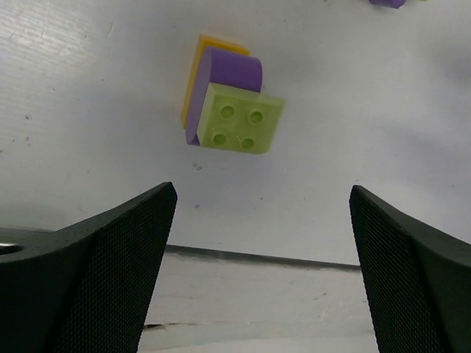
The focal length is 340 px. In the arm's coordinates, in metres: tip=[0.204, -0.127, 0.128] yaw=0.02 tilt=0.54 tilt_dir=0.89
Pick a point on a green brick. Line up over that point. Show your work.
Green brick: pixel (239, 118)
Spot straight below the gripper: (234, 144)
Gap right in the picture ≈ 0.003 m
Gap up in the picture ≈ 0.014 m
Picture right, in the arm's axes = (cos(yaw), sin(yaw)) = (cos(0.02), sin(0.02)) = (1.000, 0.020)
Picture up, in the arm's axes = (-sin(yaw), cos(yaw)) = (-0.020, 1.000)
Move = gap right × picture right + gap up × picture up = 0.003 × (1.000, 0.020) + 0.014 × (-0.020, 1.000) = (0.003, 0.014) m
New position = tip + move = (0.204, -0.127) + (0.003, 0.014) = (0.207, -0.113) m
Length of the move = √(0.003² + 0.014²) = 0.014 m
Already lined up (within 0.02 m)? 0.014 < 0.02, so yes
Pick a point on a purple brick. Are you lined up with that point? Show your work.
Purple brick: pixel (222, 66)
Spot straight below the gripper: (234, 144)
Gap right in the picture ≈ 0.001 m
Gap up in the picture ≈ 0.038 m
Picture right, in the arm's axes = (cos(yaw), sin(yaw)) = (cos(0.02), sin(0.02)) = (1.000, 0.020)
Picture up, in the arm's axes = (-sin(yaw), cos(yaw)) = (-0.020, 1.000)
Move = gap right × picture right + gap up × picture up = 0.001 × (1.000, 0.020) + 0.038 × (-0.020, 1.000) = (0.000, 0.038) m
New position = tip + move = (0.204, -0.127) + (0.000, 0.038) = (0.204, -0.089) m
Length of the move = √(0.000² + 0.038²) = 0.038 m
Lined up (within 0.02 m)? 0.038 ≥ 0.02, so no
